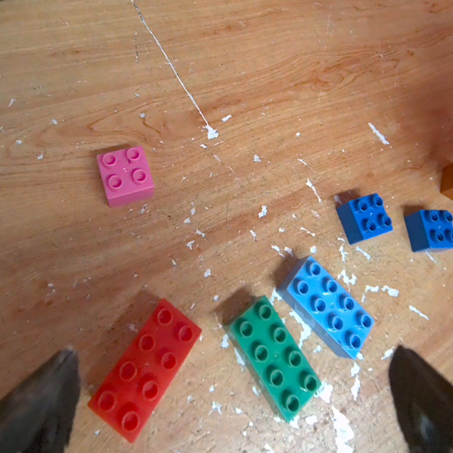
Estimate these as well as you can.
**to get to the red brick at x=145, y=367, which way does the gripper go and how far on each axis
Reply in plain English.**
Estimate: 0.049 m left, 0.081 m down and 0.055 m forward.

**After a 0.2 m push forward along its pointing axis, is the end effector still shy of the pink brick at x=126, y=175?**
no

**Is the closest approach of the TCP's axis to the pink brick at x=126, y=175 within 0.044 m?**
no

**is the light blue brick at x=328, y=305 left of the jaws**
no

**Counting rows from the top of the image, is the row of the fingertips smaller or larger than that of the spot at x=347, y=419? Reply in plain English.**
The row number is smaller for the fingertips.

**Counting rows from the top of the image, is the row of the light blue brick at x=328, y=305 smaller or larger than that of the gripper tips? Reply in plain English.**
The row number is smaller for the light blue brick at x=328, y=305.

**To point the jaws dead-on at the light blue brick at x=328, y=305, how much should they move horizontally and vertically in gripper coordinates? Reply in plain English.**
Aligning the claw with the light blue brick at x=328, y=305 in the gripper frame takes 0.071 m right and 0.083 m down.

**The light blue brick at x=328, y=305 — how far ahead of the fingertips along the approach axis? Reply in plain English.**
About 0.102 m.

